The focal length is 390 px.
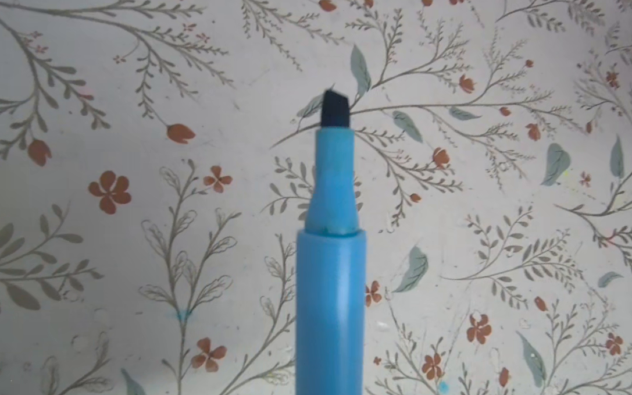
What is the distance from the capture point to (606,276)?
0.248 metres

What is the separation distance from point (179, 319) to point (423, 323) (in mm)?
122

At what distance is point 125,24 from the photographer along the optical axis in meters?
0.197

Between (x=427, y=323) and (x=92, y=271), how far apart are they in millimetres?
161

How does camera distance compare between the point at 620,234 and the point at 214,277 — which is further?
the point at 620,234

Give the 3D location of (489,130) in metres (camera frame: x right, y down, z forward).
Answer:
(0.110, -0.039, 0.247)

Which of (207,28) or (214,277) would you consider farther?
(207,28)

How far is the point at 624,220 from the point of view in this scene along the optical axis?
26.4cm

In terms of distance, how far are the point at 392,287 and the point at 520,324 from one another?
86mm

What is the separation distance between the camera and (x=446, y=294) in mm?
210

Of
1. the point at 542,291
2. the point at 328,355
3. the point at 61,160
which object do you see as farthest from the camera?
the point at 542,291

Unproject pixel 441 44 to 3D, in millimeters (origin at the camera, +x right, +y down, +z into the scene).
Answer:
(79, -89, 252)

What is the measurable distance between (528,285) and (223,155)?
0.190 m

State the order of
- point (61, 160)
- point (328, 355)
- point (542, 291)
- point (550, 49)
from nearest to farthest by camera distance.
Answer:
point (328, 355)
point (61, 160)
point (542, 291)
point (550, 49)

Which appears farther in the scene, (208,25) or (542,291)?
(542,291)

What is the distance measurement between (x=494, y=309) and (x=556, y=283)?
0.052 meters

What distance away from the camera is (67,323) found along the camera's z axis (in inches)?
6.24

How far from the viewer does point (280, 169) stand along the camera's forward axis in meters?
0.201

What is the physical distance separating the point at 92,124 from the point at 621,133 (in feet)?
1.119

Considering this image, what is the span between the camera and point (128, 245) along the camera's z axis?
6.79 inches

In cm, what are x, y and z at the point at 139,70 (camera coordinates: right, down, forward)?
(-8.2, -5.4, 19.3)

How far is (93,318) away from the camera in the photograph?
162mm

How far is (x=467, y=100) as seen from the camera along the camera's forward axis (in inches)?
9.75
